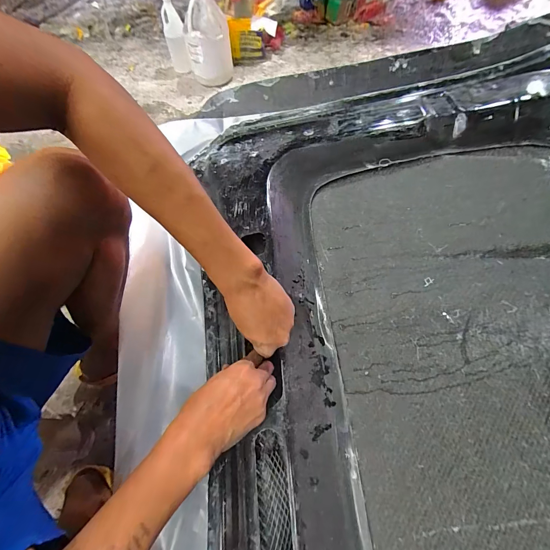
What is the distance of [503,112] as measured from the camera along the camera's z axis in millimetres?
509

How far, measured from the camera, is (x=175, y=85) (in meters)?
1.22

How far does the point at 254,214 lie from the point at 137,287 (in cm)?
27.3

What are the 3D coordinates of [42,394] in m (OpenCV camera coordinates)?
(-0.349, 0.179, 0.464)

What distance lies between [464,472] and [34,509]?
0.56m

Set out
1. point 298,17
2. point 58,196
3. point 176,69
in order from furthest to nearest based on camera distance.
point 298,17 → point 176,69 → point 58,196

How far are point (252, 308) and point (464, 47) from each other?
642 mm

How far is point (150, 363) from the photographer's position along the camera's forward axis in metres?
0.58

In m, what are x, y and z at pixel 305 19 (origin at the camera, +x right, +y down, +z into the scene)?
(0.169, -1.390, 1.570)

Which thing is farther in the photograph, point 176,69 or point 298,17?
point 298,17

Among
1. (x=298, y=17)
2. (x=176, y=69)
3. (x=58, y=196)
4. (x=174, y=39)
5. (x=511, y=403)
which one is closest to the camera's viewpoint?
(x=58, y=196)

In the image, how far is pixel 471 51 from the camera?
55.0 cm

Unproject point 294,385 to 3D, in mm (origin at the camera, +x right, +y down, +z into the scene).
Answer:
(25, 142, 395)

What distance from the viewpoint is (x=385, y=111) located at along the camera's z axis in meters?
0.56

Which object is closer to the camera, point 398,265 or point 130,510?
point 130,510

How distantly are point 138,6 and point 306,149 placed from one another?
1.55 metres

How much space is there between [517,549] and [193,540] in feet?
1.25

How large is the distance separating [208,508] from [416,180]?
59.7 cm

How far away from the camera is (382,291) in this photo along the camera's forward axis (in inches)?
18.77

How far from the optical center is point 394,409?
1.398ft

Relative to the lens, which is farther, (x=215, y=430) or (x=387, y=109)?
(x=387, y=109)

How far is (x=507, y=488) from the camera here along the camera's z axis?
386mm

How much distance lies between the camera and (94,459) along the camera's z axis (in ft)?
2.05
